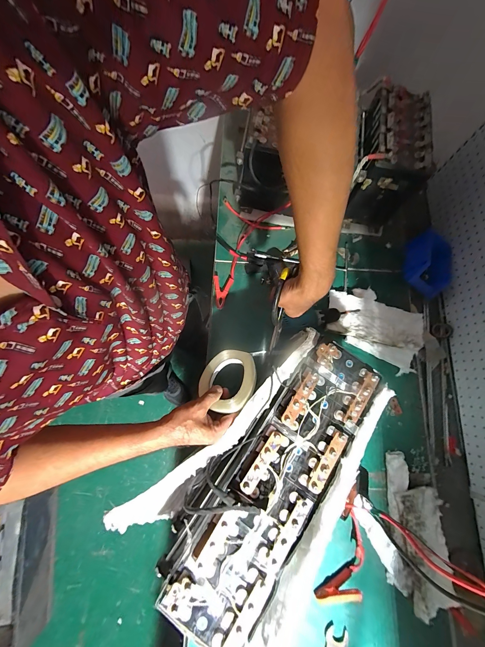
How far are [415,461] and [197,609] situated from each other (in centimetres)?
59.4

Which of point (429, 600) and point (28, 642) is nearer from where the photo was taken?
point (429, 600)

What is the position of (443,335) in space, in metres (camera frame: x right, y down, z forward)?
(0.619, 0.037, 0.761)

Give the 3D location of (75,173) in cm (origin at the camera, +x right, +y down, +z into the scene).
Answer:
(-11.3, -10.2, 16.8)

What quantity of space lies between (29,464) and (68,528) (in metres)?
1.360

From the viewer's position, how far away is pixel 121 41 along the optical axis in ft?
0.465

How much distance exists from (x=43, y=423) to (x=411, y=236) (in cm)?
100.0

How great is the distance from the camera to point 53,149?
0.499 ft

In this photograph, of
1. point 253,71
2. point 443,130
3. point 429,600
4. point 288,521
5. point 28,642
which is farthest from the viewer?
point 28,642

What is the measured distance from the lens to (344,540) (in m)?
0.601

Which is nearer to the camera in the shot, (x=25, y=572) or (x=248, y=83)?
(x=248, y=83)

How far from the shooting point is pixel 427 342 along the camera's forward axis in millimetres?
743

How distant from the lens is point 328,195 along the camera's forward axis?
0.257 m

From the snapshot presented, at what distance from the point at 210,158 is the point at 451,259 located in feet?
3.430

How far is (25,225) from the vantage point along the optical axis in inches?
6.36

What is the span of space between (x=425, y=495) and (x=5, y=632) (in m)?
1.819

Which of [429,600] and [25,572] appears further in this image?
[25,572]

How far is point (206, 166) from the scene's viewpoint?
1.194 meters

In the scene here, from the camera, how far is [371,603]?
0.568 meters

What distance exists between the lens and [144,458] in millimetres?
1313

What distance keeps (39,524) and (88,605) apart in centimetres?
45.3

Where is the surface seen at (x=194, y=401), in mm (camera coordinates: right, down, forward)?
(-84, 136, 430)

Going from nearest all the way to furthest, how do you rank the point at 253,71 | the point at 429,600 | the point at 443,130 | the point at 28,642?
the point at 253,71
the point at 429,600
the point at 443,130
the point at 28,642
